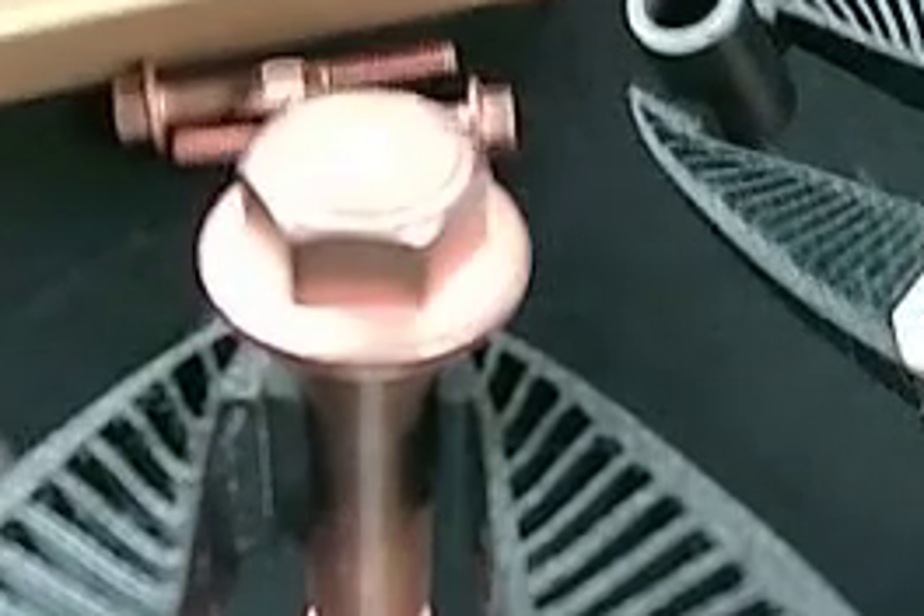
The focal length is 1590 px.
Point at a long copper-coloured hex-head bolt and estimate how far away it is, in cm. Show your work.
Location: (152, 106)
Endpoints: (112, 108), (447, 79)
Size in pixels = sqrt((447 - 112)**2 + (108 - 79)**2) = 336 px
Actual size ~ 7.5 cm
Depth = focal length * actual size / size in pixels = 1590 * 7.5 / 336 = 35.5 cm
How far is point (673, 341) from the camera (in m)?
0.342
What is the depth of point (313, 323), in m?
0.109
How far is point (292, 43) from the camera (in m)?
0.365
